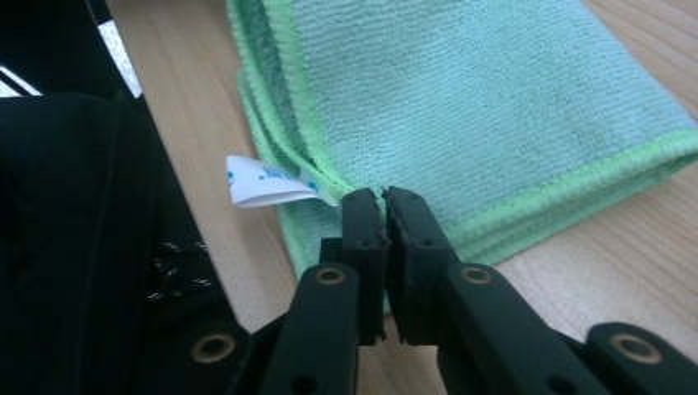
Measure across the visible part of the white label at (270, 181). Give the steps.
True size: about 2.5 cm
Edges: (228, 181), (315, 181)
Apparent size = 315 - 228 = 87 px
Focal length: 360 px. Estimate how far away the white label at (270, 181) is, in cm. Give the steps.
Depth = focal length * true size / apparent size = 360 * 2.5 / 87 = 10.3 cm
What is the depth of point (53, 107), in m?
0.220
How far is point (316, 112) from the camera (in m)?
0.125
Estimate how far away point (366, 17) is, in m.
0.125
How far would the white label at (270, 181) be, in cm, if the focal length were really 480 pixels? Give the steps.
Depth = focal length * true size / apparent size = 480 * 2.5 / 87 = 13.8 cm
